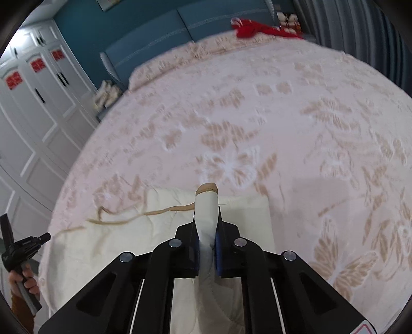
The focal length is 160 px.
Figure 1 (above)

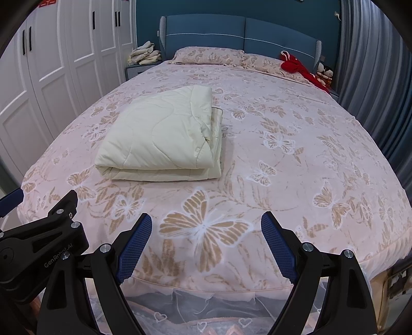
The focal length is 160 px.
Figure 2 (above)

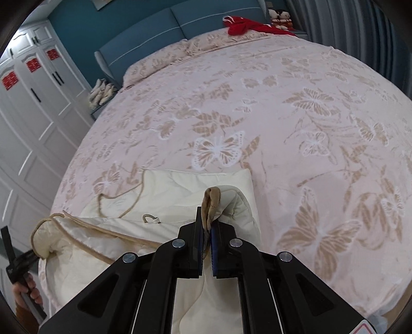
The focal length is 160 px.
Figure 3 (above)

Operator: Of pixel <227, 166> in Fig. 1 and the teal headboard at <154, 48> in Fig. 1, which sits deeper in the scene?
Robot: The teal headboard at <154, 48> in Fig. 1.
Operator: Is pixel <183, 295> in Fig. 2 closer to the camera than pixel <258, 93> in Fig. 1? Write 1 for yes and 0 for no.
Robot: 1
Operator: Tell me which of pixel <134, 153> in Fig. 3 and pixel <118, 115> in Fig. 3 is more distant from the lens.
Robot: Pixel <118, 115> in Fig. 3.
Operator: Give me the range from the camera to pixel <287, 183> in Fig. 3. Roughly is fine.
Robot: 22 centimetres.
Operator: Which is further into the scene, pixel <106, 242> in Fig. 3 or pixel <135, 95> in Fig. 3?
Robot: Pixel <135, 95> in Fig. 3.
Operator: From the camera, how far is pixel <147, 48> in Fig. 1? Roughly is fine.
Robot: 118 centimetres.
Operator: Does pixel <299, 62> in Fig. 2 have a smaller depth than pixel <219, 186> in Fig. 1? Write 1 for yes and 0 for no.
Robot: 0
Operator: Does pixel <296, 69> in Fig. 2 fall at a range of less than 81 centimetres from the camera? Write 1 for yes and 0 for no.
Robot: 0
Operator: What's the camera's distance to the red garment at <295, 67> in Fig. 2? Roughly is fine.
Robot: 114 centimetres.
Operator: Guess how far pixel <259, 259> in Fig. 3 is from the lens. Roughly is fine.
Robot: 6 centimetres.
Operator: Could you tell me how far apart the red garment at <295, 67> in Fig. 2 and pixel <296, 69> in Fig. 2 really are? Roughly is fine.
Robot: 2 centimetres.
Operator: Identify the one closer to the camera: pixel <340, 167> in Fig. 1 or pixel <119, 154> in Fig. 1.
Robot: Pixel <340, 167> in Fig. 1.
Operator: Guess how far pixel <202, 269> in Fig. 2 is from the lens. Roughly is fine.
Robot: 22 centimetres.
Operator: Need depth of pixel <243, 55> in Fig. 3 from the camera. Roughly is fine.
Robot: 69 centimetres.
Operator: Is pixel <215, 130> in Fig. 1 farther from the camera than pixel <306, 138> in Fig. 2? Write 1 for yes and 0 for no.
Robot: 0
